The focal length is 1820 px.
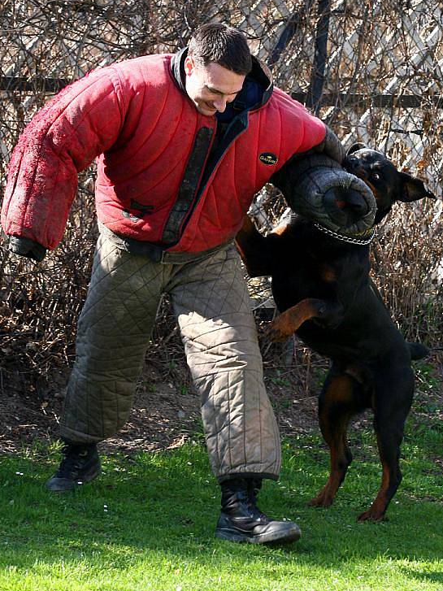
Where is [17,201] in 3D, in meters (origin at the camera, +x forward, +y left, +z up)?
(7.64, 0.85, 0.40)

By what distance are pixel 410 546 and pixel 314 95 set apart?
4956mm

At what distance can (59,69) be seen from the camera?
11.2m

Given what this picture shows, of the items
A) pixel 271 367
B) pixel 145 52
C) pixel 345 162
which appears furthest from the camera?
pixel 271 367

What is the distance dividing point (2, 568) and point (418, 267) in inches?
317

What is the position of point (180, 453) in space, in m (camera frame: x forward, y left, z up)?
(11.65, 0.26, -1.01)

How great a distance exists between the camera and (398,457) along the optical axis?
9815 mm

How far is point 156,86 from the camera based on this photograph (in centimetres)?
793

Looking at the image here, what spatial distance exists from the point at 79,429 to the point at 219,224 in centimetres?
157

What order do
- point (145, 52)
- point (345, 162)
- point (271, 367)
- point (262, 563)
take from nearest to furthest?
1. point (262, 563)
2. point (345, 162)
3. point (145, 52)
4. point (271, 367)

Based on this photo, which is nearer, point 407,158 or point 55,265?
point 55,265

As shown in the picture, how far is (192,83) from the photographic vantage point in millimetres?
7861

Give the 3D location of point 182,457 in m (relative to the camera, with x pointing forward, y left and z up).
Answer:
(11.49, 0.25, -1.02)

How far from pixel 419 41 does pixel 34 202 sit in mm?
6757

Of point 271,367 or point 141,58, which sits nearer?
point 141,58

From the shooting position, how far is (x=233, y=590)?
23.0 feet

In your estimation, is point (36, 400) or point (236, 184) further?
point (36, 400)

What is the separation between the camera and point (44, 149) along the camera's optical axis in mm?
7654

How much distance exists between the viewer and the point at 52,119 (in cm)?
768

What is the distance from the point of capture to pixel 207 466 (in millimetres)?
11362

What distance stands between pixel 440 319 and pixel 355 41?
2.93 m

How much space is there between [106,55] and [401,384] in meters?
3.14

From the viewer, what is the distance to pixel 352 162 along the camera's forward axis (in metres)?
9.60
